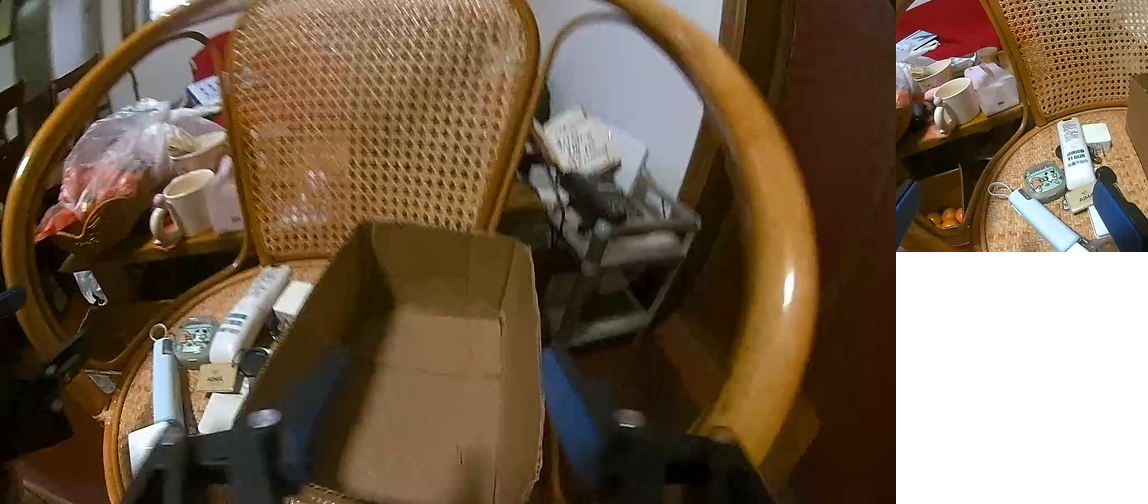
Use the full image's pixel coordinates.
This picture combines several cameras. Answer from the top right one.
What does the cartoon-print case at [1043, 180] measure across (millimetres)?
59 millimetres
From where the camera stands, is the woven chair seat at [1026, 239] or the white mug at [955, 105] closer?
the woven chair seat
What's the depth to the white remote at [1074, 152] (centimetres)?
28 centimetres
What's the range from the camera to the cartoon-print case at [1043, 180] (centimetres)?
27 centimetres
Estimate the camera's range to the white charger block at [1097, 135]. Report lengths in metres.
0.32 metres
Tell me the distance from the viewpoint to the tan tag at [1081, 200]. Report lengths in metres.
0.24 metres
